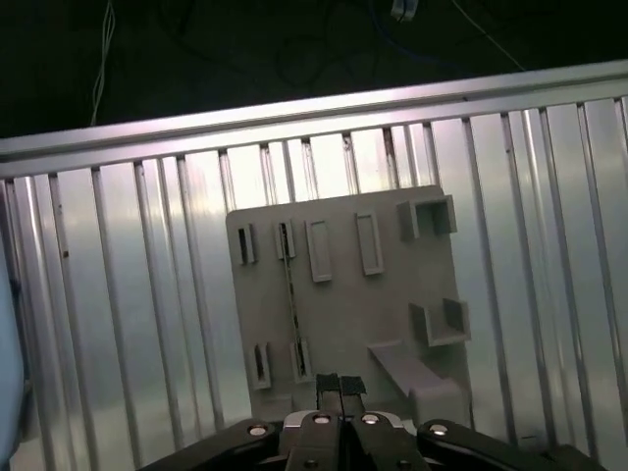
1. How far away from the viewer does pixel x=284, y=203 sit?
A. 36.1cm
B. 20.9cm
A.
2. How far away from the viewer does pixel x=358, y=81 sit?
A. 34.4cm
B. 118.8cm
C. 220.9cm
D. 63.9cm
B.
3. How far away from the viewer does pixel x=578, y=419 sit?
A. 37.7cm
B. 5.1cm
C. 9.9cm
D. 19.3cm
A.
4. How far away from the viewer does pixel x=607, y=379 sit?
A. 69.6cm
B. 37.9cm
B.
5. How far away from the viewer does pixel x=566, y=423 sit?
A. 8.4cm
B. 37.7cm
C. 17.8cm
B.
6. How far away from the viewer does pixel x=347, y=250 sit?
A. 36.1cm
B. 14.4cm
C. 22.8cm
A.
